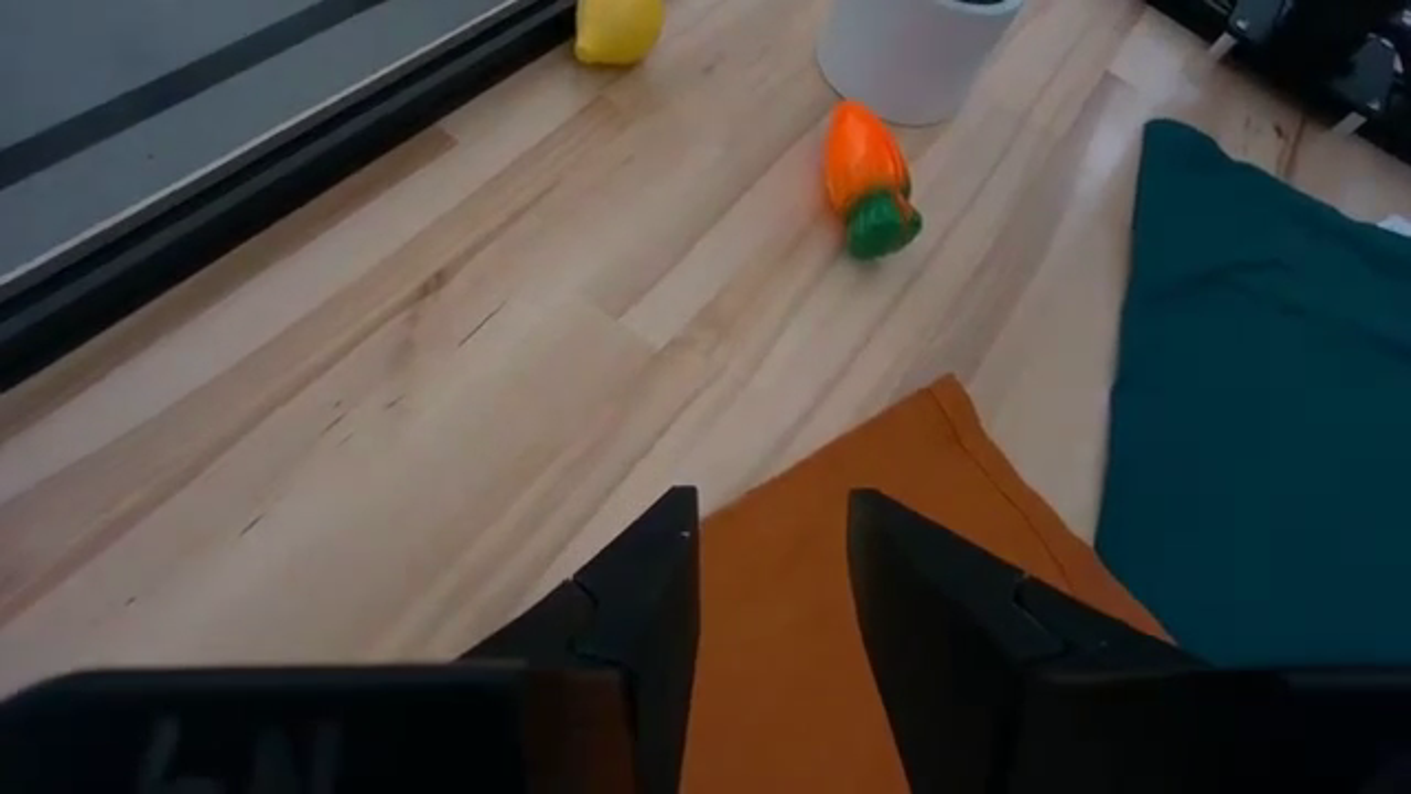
the carrot - width = 1.5 inches
distance the carrot seen at (865, 164) to the yellow fruit seen at (605, 43) = 5.7 inches
